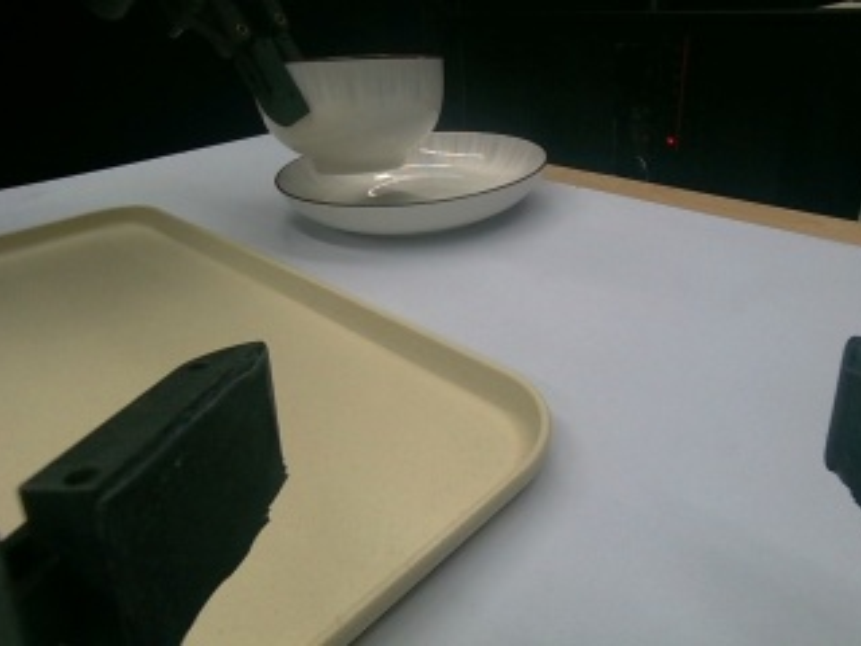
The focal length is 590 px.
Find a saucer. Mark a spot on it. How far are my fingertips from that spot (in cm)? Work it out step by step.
Where the fingertips would meet: pixel (545, 367), depth: about 11.2 cm
Saucer: pixel (466, 176), depth: about 43.3 cm
Ahead = object depth - fingertip depth = 43.3 - 11.2 = 32.1 cm
Right of the fingertips: about -3.2 cm
Down from the fingertips: about -11.8 cm
Distance = sqrt(ahead^2 + right^2 + down^2) = sqrt(32.1^2 + (-3.2)^2 + (-11.8)^2) = 34.3 cm
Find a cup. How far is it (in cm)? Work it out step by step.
Location: (375, 95)
Edge pixels: (352, 57), (352, 173)
Size in pixels = 173 - 57 = 116 px
Real size: about 7.0 cm
Distance from the camera = focal length * real size / size in pixels = 590 * 7.0 / 116 = 35.6 cm
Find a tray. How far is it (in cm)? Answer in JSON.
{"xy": [79, 302], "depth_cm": 29.5}
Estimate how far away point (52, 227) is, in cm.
37.1
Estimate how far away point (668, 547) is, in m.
0.16
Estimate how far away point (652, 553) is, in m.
0.16
